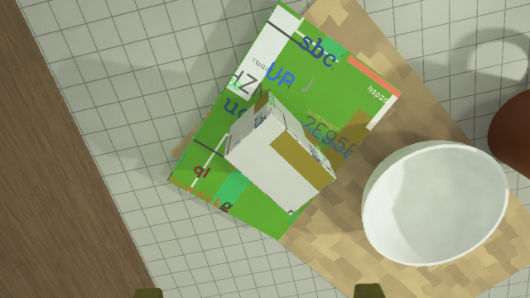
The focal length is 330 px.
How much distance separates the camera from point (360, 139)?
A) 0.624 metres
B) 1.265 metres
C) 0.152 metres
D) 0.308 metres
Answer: D
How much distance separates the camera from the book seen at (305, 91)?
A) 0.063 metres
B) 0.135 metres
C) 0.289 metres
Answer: C
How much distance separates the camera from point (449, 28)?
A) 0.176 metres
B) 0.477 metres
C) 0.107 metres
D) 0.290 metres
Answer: D
